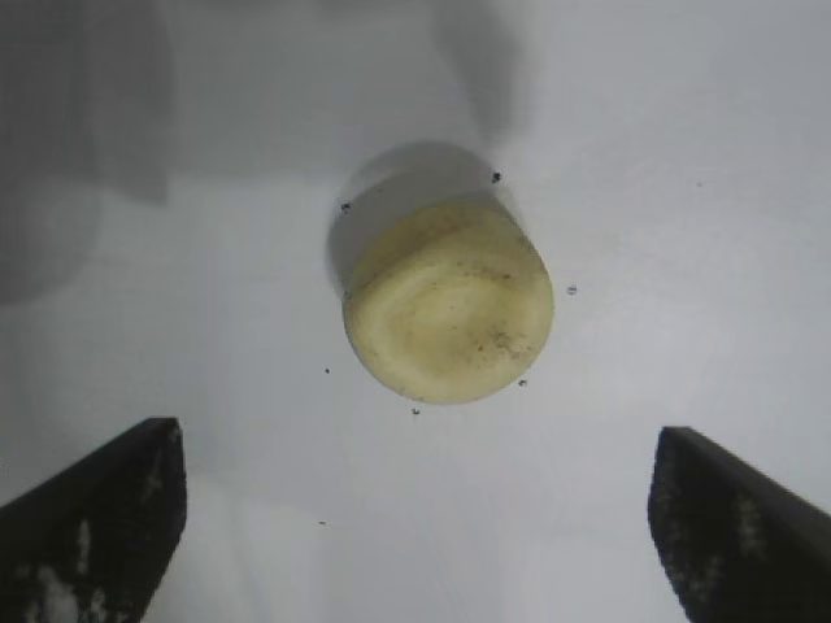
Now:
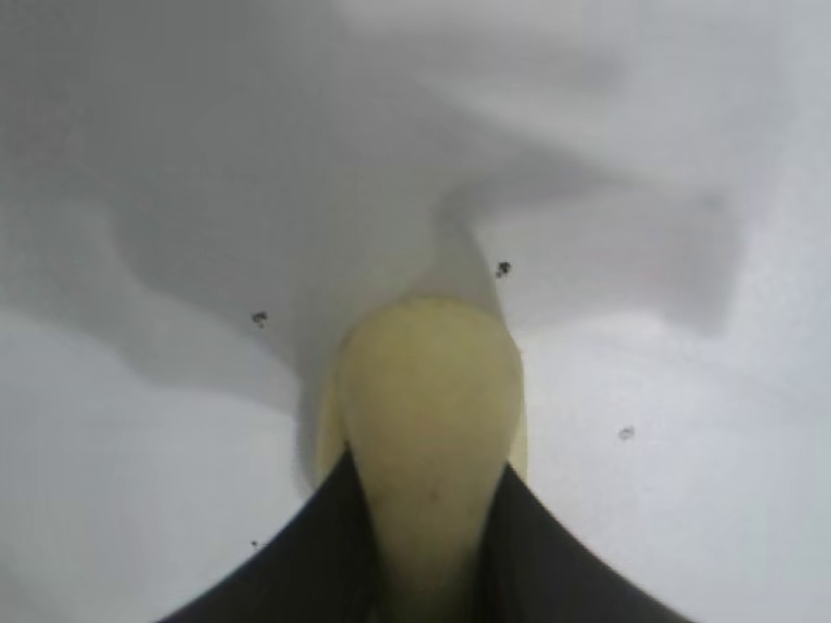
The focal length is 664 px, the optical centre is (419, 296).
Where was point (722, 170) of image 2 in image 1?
[624, 118]
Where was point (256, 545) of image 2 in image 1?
[331, 367]
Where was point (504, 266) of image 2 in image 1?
[497, 176]
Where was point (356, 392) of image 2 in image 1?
[408, 238]
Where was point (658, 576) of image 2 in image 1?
[594, 396]
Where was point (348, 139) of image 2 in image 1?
[408, 94]
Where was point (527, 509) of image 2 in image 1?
on the gripper
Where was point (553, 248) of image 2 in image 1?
[526, 164]
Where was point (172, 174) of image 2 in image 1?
[303, 113]
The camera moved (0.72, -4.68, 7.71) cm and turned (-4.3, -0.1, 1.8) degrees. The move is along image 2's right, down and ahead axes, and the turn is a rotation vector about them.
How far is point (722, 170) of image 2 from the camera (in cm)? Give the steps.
Same point in image 1: (624, 118)
Lens distortion: small
With the camera's turn undone = (624, 118) rotated by (4.3, 0.1, -1.8) degrees = (624, 57)
Disparity in y = 57 − 170 = -113 px
Pixels from centre = 57 − 296 = -239 px
Depth = (focal length × move down − pixels from centre × move ahead) / disparity = (664 × (-4.68) − (-239) × 7.71) / (-113) = (-3107.52 − (-1842.69)) / (-113) = -1264.83 / (-113) = 11.2 cm
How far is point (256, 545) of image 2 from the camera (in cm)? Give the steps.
Same point in image 1: (331, 367)
Lens distortion: small
With the camera's turn undone = (331, 367) rotated by (4.3, 0.1, -1.8) degrees = (334, 320)
Disparity in y = 320 − 545 = -225 px
Pixels from centre = 320 − 296 = 24 px
Depth = (focal length × move down − pixels from centre × move ahead) / disparity = (664 × (-4.68) − 24 × 7.71) / (-225) = (-3107.52 − 185.04) / (-225) = -3292.56 / (-225) = 14.6 cm
